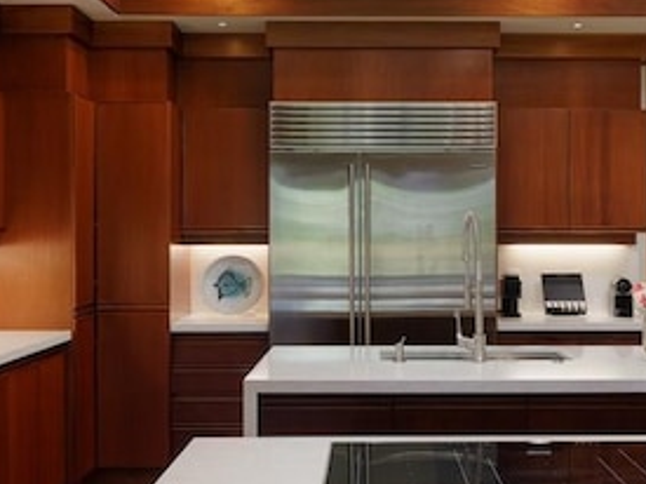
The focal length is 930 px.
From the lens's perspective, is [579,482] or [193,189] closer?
[579,482]

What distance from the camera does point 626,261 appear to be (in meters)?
5.54

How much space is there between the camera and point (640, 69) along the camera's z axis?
5.38 m

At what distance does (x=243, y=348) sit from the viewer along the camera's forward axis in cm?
520

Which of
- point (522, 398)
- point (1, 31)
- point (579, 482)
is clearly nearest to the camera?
point (579, 482)

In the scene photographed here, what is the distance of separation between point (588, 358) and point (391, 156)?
72.0 inches

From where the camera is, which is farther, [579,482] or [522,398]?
[522,398]

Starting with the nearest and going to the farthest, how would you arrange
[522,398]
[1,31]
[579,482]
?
[579,482]
[522,398]
[1,31]

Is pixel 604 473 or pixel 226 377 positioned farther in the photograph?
pixel 226 377

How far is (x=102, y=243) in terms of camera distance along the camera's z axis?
204 inches

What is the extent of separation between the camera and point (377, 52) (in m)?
5.11

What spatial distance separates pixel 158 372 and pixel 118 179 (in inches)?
42.8

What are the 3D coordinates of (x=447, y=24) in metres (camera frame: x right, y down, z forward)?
(0.68, -1.18, 5.02)

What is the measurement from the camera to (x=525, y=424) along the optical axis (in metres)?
3.12

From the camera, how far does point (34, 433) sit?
4294 mm

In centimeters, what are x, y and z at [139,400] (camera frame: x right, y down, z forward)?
(-100, 87, 514)

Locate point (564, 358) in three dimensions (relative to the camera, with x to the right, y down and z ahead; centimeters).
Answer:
(96, 46, 364)

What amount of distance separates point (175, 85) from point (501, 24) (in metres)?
1.89

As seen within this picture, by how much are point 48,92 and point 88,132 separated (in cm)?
34

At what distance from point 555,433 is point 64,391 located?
104 inches

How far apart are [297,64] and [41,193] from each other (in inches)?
59.9

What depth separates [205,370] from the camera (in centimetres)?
520

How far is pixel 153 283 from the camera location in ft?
16.9
